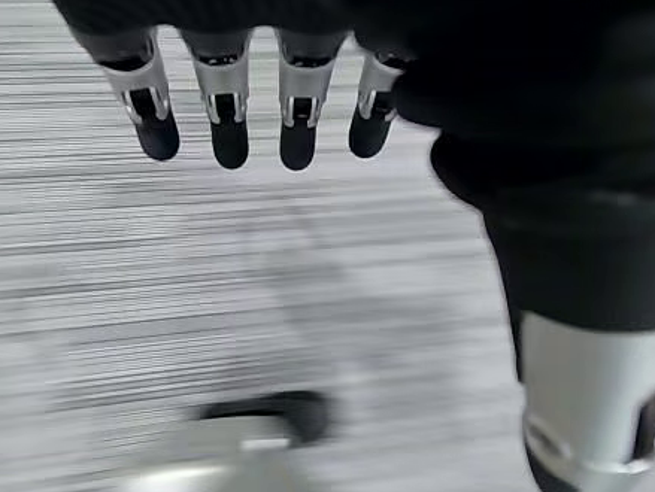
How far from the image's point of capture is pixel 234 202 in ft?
1.99

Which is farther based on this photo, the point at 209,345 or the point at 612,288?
the point at 209,345

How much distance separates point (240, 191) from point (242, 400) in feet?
0.88

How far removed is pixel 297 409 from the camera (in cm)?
57.4

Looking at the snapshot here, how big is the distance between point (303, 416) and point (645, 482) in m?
0.47

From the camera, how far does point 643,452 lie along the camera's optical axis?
2.46 inches

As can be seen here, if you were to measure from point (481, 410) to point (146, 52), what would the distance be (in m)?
0.62

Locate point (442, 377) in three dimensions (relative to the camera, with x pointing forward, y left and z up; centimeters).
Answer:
(61.1, -14.8, -17.3)

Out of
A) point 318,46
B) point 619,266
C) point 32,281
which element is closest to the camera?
point 619,266

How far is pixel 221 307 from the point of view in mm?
581

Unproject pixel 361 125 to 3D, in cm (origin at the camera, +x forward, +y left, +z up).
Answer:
(14.6, -1.0, 3.7)

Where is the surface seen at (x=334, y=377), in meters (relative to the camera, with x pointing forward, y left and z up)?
(0.588, -0.009, -0.169)

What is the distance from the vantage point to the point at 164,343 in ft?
1.85

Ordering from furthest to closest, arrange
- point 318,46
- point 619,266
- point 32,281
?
point 32,281
point 318,46
point 619,266

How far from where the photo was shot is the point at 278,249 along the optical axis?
60.4 cm

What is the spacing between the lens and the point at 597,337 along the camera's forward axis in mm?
56

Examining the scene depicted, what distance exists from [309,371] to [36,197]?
41.6 cm

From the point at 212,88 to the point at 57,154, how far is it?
548mm

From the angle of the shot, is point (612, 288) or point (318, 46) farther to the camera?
point (318, 46)

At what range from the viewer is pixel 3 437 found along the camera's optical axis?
51.3 centimetres

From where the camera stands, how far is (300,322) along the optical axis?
0.59 meters

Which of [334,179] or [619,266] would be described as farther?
[334,179]

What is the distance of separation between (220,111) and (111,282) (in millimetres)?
474
